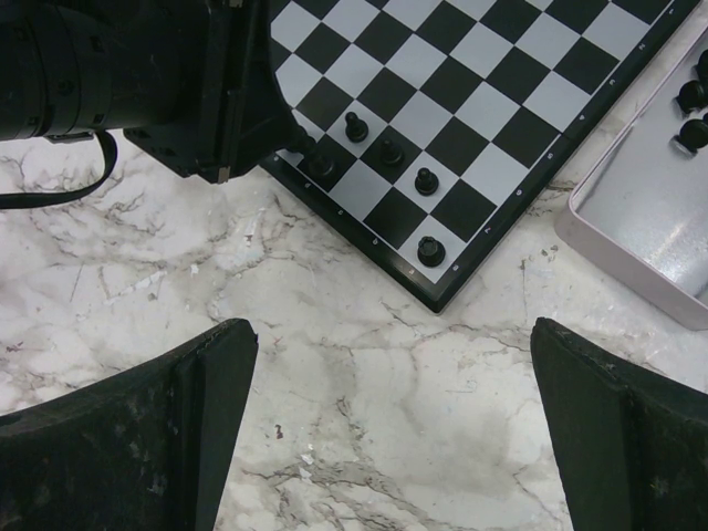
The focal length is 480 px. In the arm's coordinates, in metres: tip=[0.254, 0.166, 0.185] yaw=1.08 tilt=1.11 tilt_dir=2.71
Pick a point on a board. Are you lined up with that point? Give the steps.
Board: at (485, 82)
Where the gripper would land if lowered vertically: (437, 356)
Offset right in the picture ≈ 0.039 m
Offset up in the picture ≈ 0.181 m
Picture right, in the arm's axes = (cos(yaw), sin(yaw)) = (cos(1.08), sin(1.08)) = (0.471, 0.882)
Picture up, in the arm's axes = (-sin(yaw), cos(yaw)) = (-0.882, 0.471)
Move = offset right · picture right + offset up · picture up = 0.039 · (0.471, 0.882) + 0.181 · (-0.882, 0.471) = (-0.141, 0.120) m
New position = tip + move = (0.254, 0.166) + (-0.141, 0.120) = (0.113, 0.286) m
Distance to move = √((-0.141)² + 0.120²) = 0.185 m
Lined up (within 0.02 m)? 0.185 ≥ 0.02, so no
